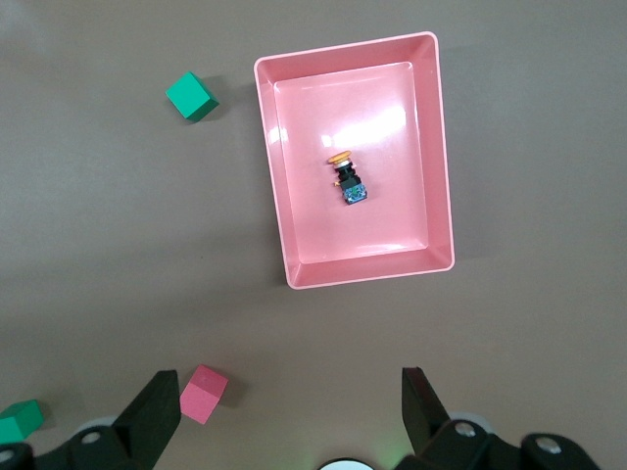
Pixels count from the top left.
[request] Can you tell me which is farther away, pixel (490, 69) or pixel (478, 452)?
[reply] pixel (490, 69)
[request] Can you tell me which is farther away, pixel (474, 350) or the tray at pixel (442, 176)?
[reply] pixel (474, 350)
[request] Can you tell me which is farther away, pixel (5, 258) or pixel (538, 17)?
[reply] pixel (5, 258)
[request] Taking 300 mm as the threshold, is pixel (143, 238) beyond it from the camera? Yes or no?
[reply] yes
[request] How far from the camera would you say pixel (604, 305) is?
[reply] 640 mm
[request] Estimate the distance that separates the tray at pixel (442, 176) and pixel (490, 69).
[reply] 198 mm
